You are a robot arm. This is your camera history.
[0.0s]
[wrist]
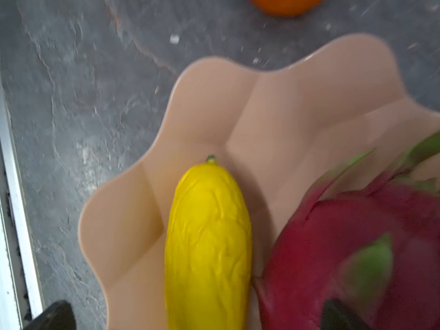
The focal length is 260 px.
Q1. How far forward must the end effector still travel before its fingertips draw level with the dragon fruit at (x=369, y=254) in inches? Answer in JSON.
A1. {"answer_in": 0.9}

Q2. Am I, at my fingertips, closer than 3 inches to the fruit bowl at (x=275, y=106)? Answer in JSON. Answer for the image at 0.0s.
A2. {"answer": false}

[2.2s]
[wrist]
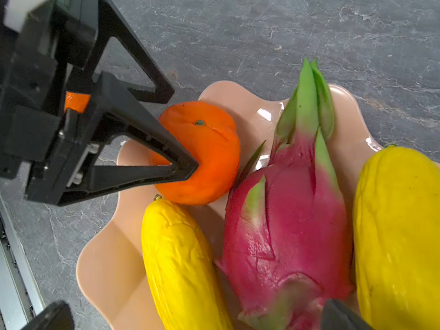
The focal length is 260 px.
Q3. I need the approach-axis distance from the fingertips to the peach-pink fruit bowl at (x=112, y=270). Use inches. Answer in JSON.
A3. {"answer_in": 3.4}

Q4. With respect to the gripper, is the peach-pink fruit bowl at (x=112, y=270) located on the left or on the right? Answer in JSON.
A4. {"answer": "left"}

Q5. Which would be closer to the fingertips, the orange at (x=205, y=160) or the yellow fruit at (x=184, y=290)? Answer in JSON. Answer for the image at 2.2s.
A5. {"answer": "yellow fruit"}

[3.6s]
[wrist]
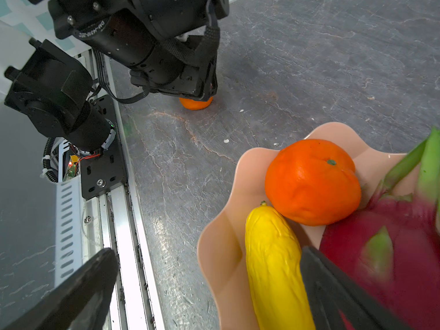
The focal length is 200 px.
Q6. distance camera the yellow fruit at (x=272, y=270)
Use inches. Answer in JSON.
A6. {"answer_in": 6.2}

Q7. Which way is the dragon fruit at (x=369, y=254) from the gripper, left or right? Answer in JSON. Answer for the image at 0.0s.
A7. {"answer": "right"}

